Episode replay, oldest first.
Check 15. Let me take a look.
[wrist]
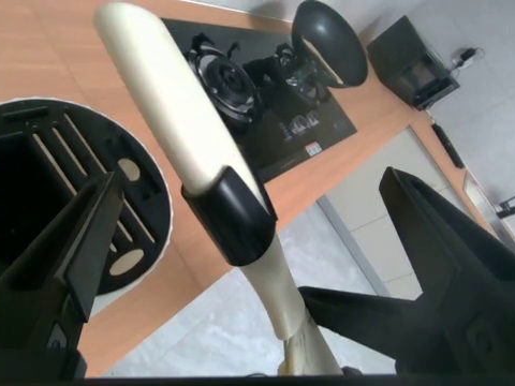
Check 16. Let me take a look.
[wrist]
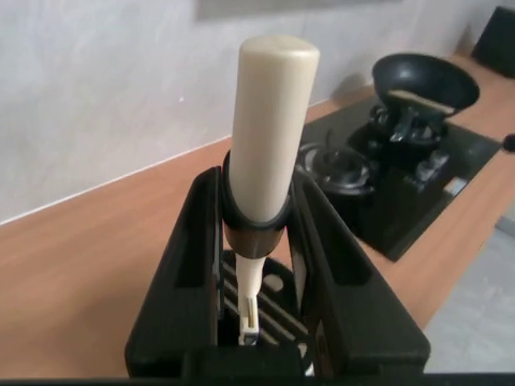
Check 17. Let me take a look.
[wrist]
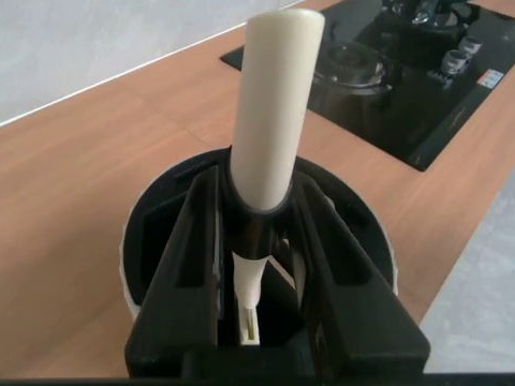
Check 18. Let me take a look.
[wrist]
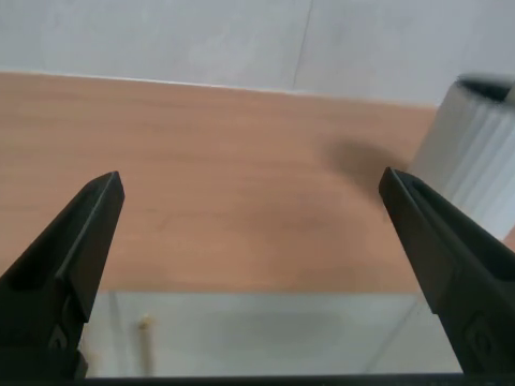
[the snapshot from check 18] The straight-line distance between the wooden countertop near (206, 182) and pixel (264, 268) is 0.2 m.
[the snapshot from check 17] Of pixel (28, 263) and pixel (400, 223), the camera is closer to pixel (28, 263).
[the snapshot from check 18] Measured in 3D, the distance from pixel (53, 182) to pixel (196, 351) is 0.3 m.
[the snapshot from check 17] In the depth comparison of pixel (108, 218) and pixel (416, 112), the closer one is pixel (108, 218).
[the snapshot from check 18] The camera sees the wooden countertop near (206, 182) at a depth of 0.5 m.
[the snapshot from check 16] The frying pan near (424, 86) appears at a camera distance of 1.0 m.
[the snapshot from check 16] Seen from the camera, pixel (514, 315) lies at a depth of 1.5 m.
